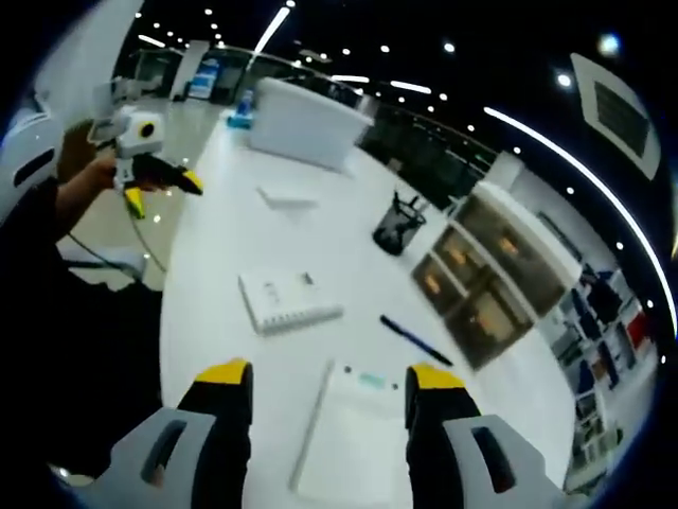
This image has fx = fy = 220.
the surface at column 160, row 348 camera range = 14.7 cm
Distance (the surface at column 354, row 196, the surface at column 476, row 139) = 520.4 cm
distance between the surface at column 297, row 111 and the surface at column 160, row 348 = 68.0 cm
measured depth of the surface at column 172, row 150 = 223.6 cm
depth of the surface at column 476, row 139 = 378.7 cm
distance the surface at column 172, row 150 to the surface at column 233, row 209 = 314.6 cm
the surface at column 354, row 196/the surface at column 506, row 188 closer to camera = The surface at column 354, row 196
